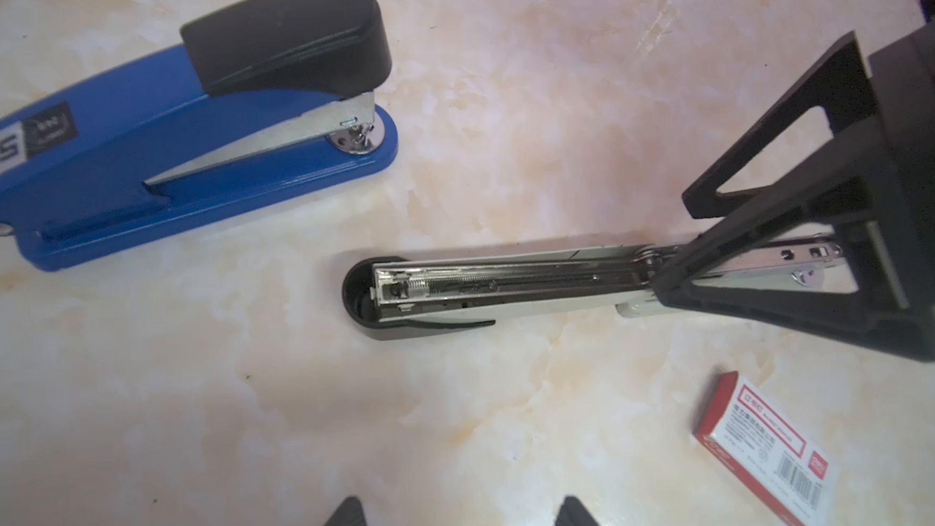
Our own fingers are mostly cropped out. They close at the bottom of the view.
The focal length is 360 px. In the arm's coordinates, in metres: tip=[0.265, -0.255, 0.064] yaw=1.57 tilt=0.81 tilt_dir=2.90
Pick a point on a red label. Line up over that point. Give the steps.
Red label: pixel (818, 465)
Where the gripper would land: (422, 490)
Offset right in the picture ≈ 0.204 m
Offset up in the picture ≈ 0.004 m
Picture right, in the arm's axes = (cos(yaw), sin(yaw)) = (cos(1.57), sin(1.57)) = (0.001, 1.000)
Picture up, in the arm's axes = (-sin(yaw), cos(yaw)) = (-1.000, 0.001)
Move = offset right × picture right + offset up × picture up = 0.204 × (0.001, 1.000) + 0.004 × (-1.000, 0.001) = (-0.004, 0.204) m
Target = tip + move = (0.265, -0.255) + (-0.004, 0.204) = (0.261, -0.051) m
Length of the move = √((-0.004)² + 0.204²) = 0.204 m
Lined up already (within 0.02 m)? 0.204 ≥ 0.02, so no
